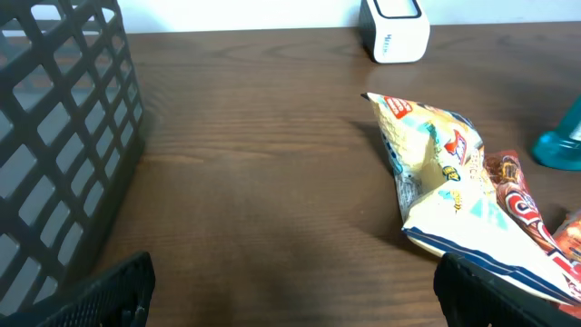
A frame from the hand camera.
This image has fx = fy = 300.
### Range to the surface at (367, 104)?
392 mm.

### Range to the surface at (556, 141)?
307 mm.

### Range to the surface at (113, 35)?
224 mm.

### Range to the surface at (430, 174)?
236 mm.

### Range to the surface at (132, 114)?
270 mm.

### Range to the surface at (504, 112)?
390 mm.

